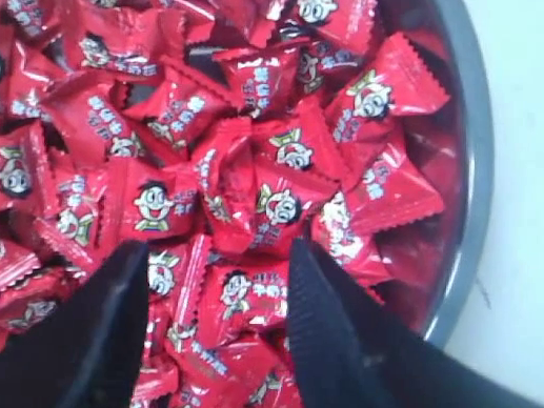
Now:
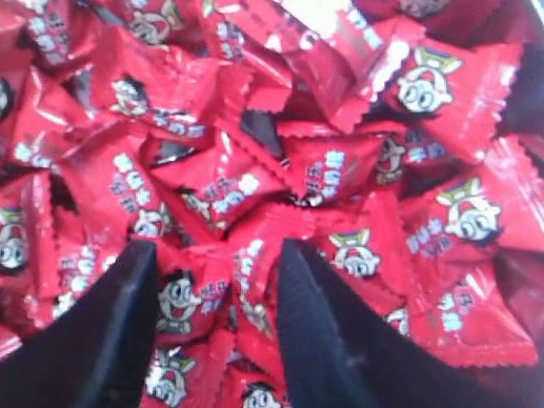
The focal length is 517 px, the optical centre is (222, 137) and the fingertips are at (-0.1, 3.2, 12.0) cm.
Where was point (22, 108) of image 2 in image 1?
[12, 73]
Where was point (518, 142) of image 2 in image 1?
[403, 36]
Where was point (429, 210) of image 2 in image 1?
[342, 103]
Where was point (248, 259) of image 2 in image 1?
[205, 164]
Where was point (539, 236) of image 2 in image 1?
[420, 101]
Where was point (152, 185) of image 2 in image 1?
[122, 119]
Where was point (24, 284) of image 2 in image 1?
[31, 205]
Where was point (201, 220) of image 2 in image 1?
[166, 143]
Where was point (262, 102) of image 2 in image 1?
[195, 36]
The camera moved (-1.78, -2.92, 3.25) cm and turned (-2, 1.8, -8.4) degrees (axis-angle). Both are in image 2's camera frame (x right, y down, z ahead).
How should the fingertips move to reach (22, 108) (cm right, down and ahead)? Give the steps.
Match in image 1: (12, 73)
Lens distortion: small
Corrected for the turn = (12, 73) rotated by (2, -1.8, 8.4) degrees = (5, 22)
Parallax in y = 22 - 108 = -86 px
Pixels from centre = 22 - 137 = -115 px
Depth = (focal length · move down - pixels from centre · move ahead) / parallax = (517 · (-2.92) - (-115) · 3.25) / (-86) = (-1509.64 - (-373.75)) / (-86) = -1135.89 / (-86) = 13.2 cm
Right of the camera = (x - centre x) · depth / focal length = (22 - 222) · 13.2 / 517 = -5.1 cm
Down from the camera = (y - centre y) · depth / focal length = (108 - 137) · 13.2 / 517 = -0.7 cm
Offset = (right, down, depth) - fingertips = (-5.1, -0.7, 13.2) - (-0.1, 3.2, 12.0) = (-5.0, -3.9, 1.2) cm
Between the fingers? no
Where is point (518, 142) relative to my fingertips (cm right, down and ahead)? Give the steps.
Match in image 1: (403, 36)
Lens distortion: small
Corrected for the turn = (403, 36) rotated by (2, -1.8, 8.4) degrees = (400, 45)
Parallax in x = 400 - 518 = -118 px
Pixels from centre = 400 - 222 = 178 px
Depth = (focal length · move right - pixels from centre · move ahead) / parallax = (517 · (-1.78) - 178 · 3.25) / (-118) = (-920.26 - 578.5) / (-118) = -1498.76 / (-118) = 12.7 cm
Right of the camera = (x - centre x) · depth / focal length = (518 - 222) · 12.7 / 517 = 7.3 cm
Down from the camera = (y - centre y) · depth / focal length = (142 - 137) · 12.7 / 517 = 0.1 cm
Offset = (right, down, depth) - fingertips = (7.3, 0.1, 12.7) - (-0.1, 3.2, 12.0) = (7.4, -3.1, 0.7) cm
Between the fingers? no
